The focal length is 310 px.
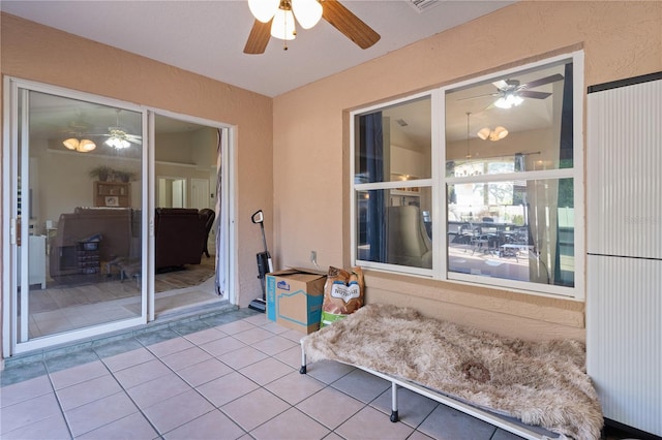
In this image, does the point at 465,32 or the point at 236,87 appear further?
the point at 236,87

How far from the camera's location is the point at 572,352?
193cm

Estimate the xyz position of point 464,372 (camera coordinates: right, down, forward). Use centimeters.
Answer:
(80, 91, 185)

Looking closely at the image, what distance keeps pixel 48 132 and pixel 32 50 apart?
642 millimetres

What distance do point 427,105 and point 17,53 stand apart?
11.2ft

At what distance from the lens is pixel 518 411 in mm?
1487

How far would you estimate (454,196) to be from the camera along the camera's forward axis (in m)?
2.77

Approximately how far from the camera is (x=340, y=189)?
3420 mm

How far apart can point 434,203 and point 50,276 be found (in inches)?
141

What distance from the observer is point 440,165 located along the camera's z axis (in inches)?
111

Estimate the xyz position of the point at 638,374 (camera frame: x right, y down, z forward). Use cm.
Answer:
(151, 76, 152)

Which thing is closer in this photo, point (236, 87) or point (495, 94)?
point (495, 94)

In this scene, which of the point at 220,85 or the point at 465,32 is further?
the point at 220,85

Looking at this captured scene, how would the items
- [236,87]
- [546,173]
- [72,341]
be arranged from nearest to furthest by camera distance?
[546,173]
[72,341]
[236,87]

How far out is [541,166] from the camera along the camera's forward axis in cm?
232

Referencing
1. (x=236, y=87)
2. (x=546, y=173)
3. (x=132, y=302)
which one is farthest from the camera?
(x=236, y=87)

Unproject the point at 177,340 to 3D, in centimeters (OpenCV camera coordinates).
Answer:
(-146, 114, 294)

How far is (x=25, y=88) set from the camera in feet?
8.27

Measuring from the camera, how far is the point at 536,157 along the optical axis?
235cm

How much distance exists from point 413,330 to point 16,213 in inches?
129

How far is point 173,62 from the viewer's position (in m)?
3.19

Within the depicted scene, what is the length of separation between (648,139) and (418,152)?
1691 mm

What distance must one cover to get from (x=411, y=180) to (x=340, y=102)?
119cm
